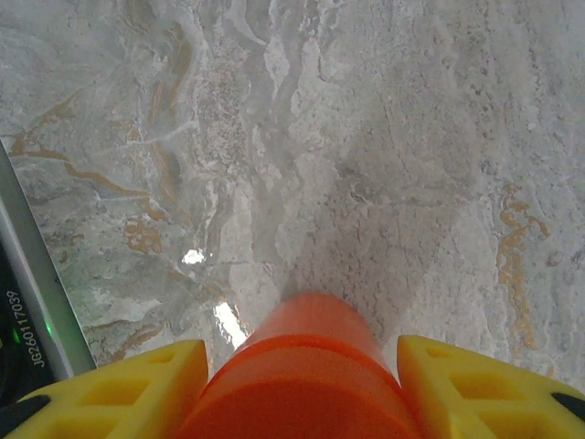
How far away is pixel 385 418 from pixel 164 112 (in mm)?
179

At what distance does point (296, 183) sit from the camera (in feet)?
0.566

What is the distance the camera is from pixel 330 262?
167mm

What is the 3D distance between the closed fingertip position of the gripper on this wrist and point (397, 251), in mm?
85

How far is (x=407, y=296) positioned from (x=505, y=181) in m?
0.067

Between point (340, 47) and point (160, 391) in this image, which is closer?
point (160, 391)

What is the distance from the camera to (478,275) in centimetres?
15.5

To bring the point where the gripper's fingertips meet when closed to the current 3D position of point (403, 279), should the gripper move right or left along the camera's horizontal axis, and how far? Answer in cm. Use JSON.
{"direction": "right", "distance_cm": 4.8}

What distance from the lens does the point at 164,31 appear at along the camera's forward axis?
0.633 feet

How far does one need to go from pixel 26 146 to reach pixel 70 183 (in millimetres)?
38

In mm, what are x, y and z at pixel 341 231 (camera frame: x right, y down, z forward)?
(22, 6, 167)

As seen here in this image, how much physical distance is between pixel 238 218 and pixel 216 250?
0.063 ft

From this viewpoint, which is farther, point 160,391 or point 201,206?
point 201,206

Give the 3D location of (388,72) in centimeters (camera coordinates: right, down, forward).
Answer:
(4.5, -7.0, 17.0)

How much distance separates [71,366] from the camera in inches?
7.33

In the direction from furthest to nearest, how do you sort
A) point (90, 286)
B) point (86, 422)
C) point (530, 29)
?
point (90, 286) > point (530, 29) > point (86, 422)

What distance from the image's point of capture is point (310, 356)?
71 millimetres

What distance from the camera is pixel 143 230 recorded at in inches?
7.25

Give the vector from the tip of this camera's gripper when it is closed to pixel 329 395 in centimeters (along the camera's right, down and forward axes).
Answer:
(0.5, -0.6, -3.3)

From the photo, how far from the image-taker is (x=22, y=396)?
0.587 feet

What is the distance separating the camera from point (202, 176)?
181 mm

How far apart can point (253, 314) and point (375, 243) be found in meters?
0.066

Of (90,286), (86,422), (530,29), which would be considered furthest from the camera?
(90,286)

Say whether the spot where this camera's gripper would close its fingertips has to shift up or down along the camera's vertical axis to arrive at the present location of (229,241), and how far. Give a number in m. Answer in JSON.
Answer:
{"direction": "up", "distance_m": 0.025}

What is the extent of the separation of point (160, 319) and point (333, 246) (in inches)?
3.69

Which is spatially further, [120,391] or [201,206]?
[201,206]

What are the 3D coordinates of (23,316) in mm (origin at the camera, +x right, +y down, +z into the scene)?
(-146, 52, 190)
